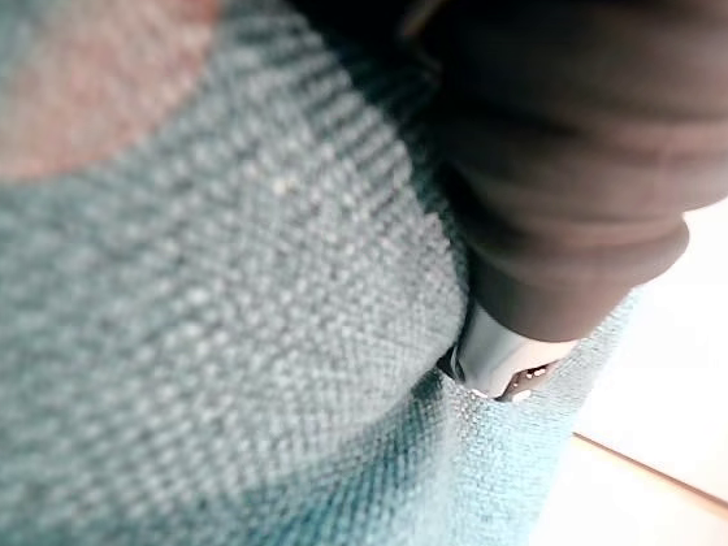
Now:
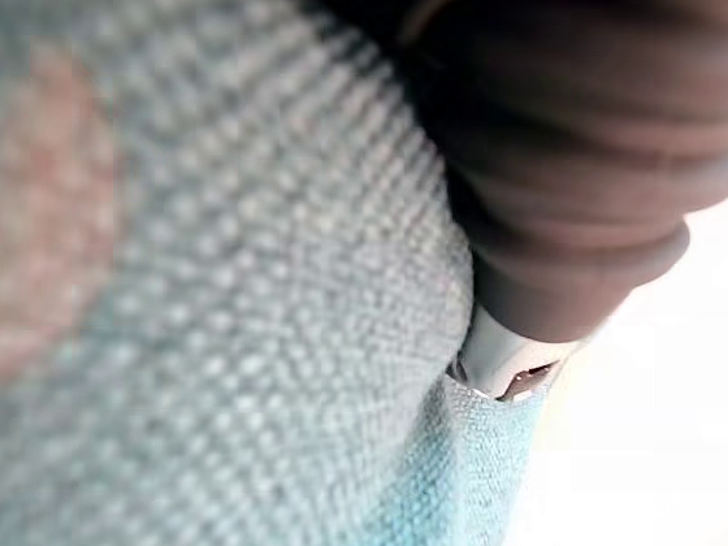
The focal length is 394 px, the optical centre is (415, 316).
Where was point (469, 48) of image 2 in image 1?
on the gripper
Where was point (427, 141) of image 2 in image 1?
moved
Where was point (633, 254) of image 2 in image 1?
on the gripper
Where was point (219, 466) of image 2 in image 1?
moved
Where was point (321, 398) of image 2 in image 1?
moved
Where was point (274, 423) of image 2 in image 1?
moved
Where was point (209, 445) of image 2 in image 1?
moved
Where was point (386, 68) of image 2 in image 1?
moved
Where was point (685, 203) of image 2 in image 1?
on the gripper
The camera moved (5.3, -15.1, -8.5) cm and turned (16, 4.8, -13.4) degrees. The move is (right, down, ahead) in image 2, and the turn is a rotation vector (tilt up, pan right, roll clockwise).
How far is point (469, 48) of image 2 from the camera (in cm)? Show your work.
Match in image 1: it moves with the camera, so can't triangulate
Depth ≈ 4.7 cm
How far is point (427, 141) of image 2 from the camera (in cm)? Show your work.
Match in image 1: it moved, so can't triangulate
Depth ≈ 5.8 cm
